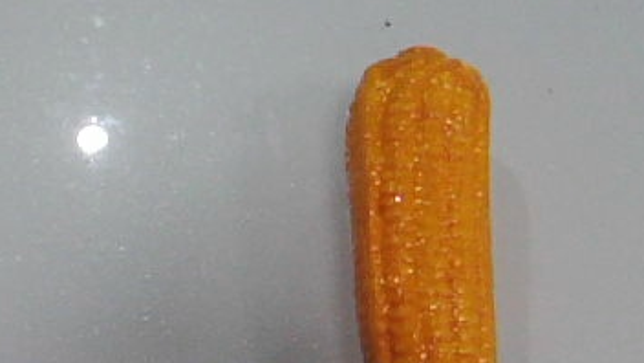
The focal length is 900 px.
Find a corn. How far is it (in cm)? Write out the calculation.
Position in the image: (419, 121)
Endpoints: (355, 256), (491, 253)
Apparent size = √((491 - 355)² + (256 - 253)²) = 136 px
True size ≈ 4.0 cm
Distance from the camera = focal length · true size / apparent size = 900 · 4.0 / 136 = 26.5 cm
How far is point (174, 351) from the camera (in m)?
0.302
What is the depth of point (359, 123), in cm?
28.6
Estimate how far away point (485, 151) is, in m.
0.280
